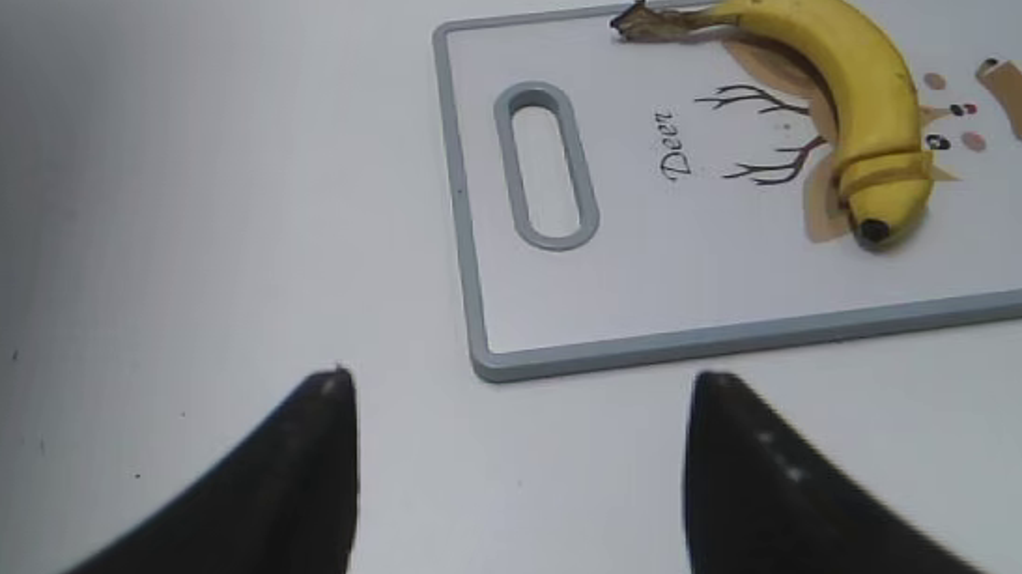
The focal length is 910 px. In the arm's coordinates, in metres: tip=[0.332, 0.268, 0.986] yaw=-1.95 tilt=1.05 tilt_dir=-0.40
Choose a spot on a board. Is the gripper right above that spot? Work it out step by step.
Board: pixel (651, 281)
Spot straight below the gripper: below the picture
Error right in the picture ≈ 0.069 m
Error up in the picture ≈ 0.179 m
Picture right, in the arm's axes = (cos(yaw), sin(yaw)) = (cos(-1.95), sin(-1.95)) = (-0.370, -0.929)
Picture up, in the arm's axes = (-sin(yaw), cos(yaw)) = (0.929, -0.370)
Move = error right × picture right + error up × picture up = 0.069 × (-0.370, -0.929) + 0.179 × (0.929, -0.370) = (0.141, -0.130) m
New position = tip + move = (0.332, 0.268) + (0.141, -0.130) = (0.473, 0.138) m
Distance to move = √(0.141² + (-0.130)²) = 0.192 m
Lined up (within 0.02 m)? 0.192 ≥ 0.02, so no
